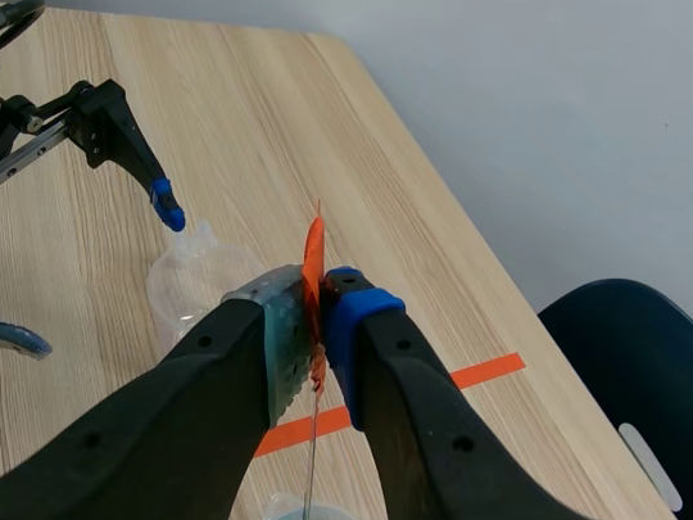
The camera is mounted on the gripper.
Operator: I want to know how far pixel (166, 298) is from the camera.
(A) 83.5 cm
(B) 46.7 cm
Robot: B
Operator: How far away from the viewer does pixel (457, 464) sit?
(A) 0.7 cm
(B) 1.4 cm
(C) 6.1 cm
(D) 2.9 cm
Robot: C
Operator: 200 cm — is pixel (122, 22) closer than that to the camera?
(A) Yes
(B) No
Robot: A
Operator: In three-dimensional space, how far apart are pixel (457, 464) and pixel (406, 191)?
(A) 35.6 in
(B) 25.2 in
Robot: B
